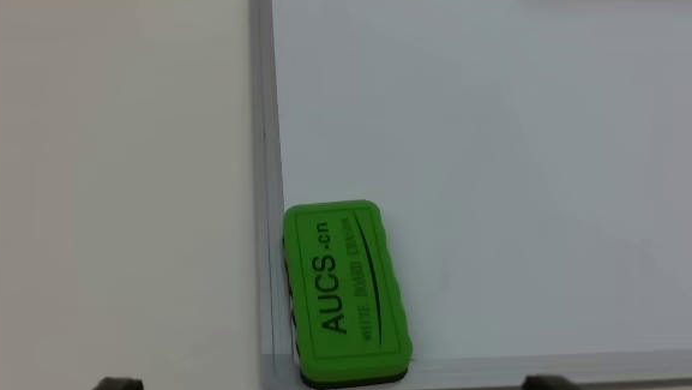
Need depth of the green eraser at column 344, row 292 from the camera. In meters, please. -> 0.390
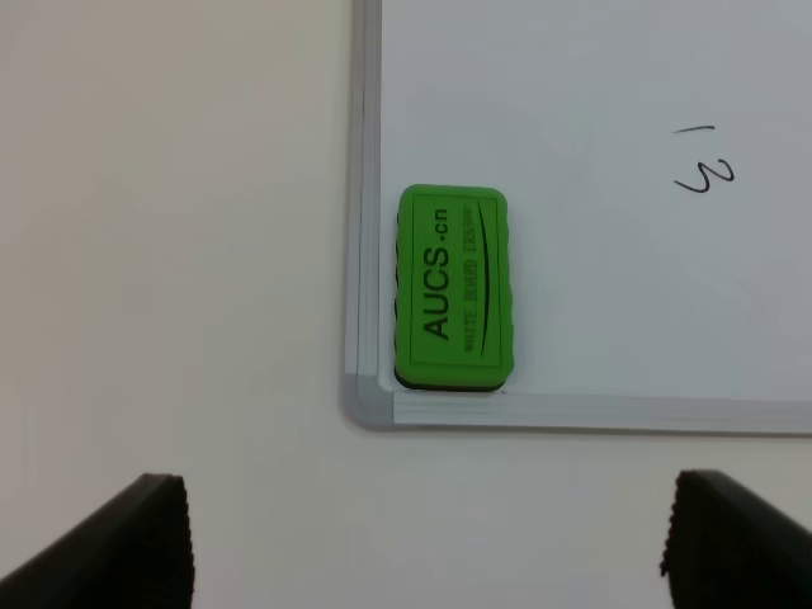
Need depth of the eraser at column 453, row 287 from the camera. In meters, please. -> 0.385
